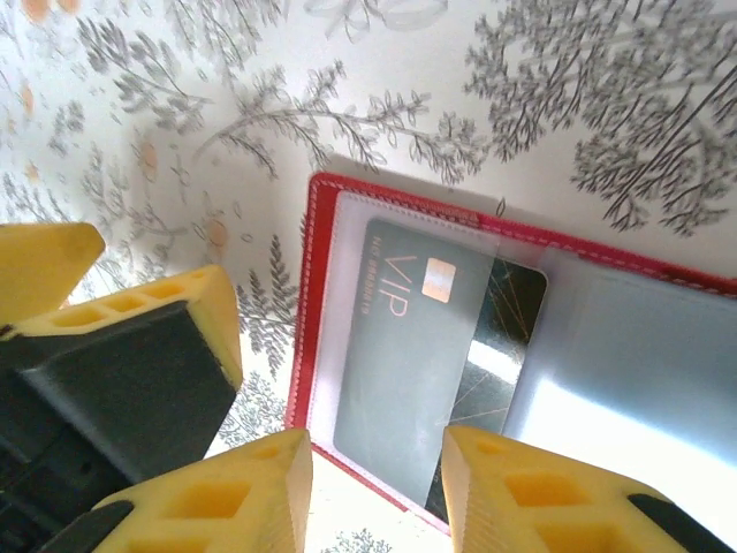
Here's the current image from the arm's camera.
**Question:** I want the one farther from the camera, the surface at (x=35, y=107) or the black credit card at (x=432, y=346).
**Answer:** surface at (x=35, y=107)

**Question:** Find which of the surface at (x=553, y=266) and the surface at (x=283, y=126) lies farther from the camera.
**Answer:** surface at (x=283, y=126)

**Question:** In terms of distance from the camera, does the surface at (x=244, y=384) exceed the surface at (x=327, y=274)? Reply YES or NO.
**Answer:** YES

**Question:** In this image, which is closer: the red card holder at (x=317, y=300) or the surface at (x=333, y=44)?
**Answer:** surface at (x=333, y=44)

**Question:** please estimate depth for the surface at (x=659, y=259)
[centimetres] Leave out the unit.
**Answer:** 10.0

